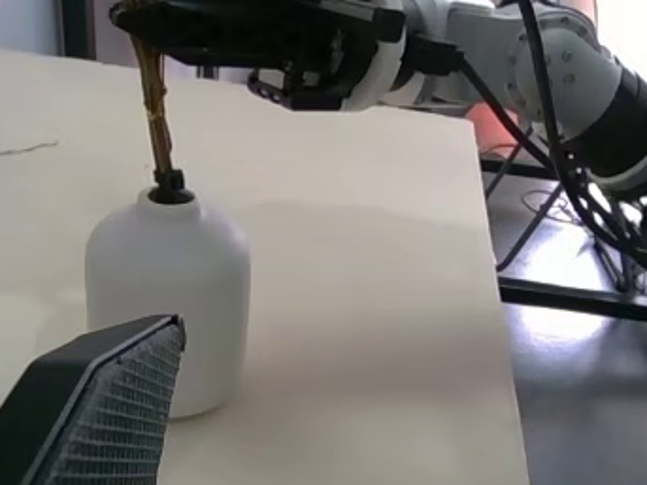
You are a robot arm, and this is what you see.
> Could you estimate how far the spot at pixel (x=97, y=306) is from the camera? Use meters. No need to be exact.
About 0.33 m.
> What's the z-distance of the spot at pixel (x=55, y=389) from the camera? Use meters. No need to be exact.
About 0.07 m.
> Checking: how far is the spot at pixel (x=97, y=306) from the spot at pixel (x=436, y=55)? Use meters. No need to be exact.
About 0.21 m.
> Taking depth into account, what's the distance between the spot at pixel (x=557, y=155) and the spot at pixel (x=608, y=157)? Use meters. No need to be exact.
About 0.04 m.
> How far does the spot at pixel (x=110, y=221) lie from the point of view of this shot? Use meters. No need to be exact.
About 0.32 m.
